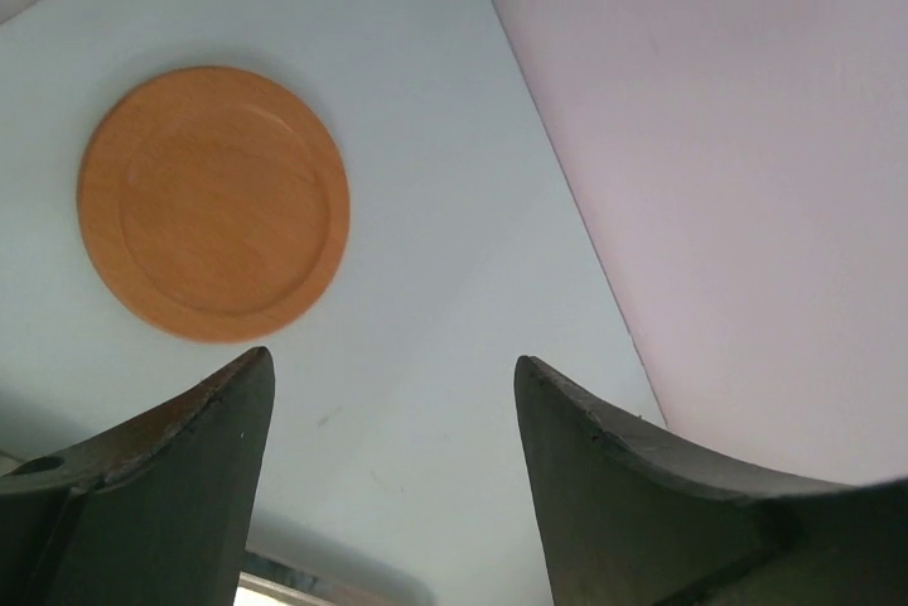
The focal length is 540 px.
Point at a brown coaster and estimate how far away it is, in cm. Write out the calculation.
Position in the image: (215, 195)
Edge pixels: (213, 67), (213, 341)
Size in the image = 341 - 67 = 274 px
True size ≈ 9.2 cm
Distance from the camera = focal length × true size / size in the image = 540 × 9.2 / 274 = 18.1 cm
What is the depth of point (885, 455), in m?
0.279
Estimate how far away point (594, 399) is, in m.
0.110
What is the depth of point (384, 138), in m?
0.219
